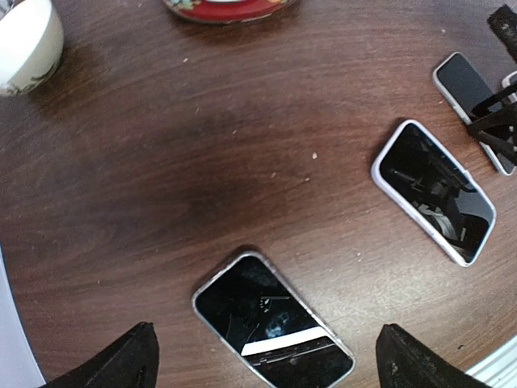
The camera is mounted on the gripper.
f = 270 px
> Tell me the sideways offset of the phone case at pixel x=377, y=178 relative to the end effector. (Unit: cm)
Right by 9 cm
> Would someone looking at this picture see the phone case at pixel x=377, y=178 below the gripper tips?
No
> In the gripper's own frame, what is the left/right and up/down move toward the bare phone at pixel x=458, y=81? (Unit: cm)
Right by 21 cm; up by 11 cm
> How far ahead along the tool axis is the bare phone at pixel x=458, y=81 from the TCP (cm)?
Approximately 21 cm
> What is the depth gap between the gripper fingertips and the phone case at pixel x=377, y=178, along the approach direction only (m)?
Approximately 0.15 m
